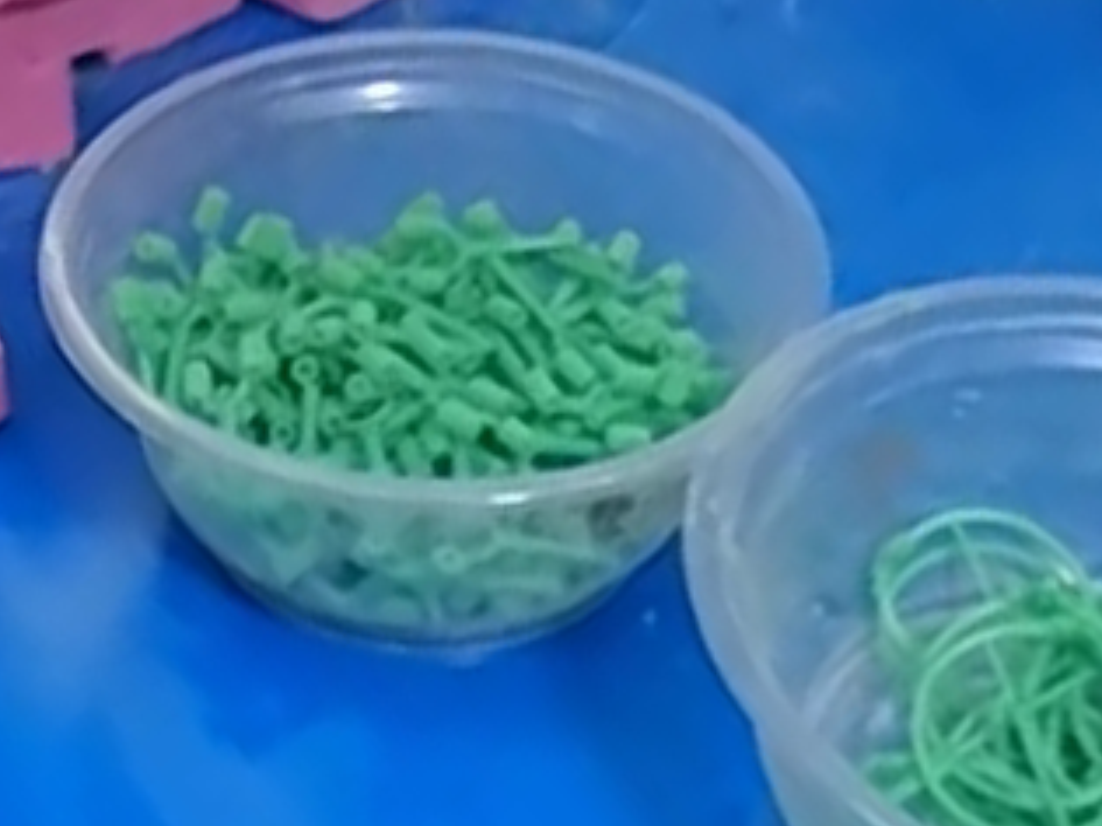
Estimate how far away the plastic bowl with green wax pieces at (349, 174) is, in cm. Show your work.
Edge pixels: (37, 278), (834, 278)
Real span: about 15.1 cm
Apparent span = 834 - 37 = 797 px
Focal length: about 2110 px
Distance from the camera = focal length * real span / apparent span = 2110 * 15.1 / 797 = 40.0 cm
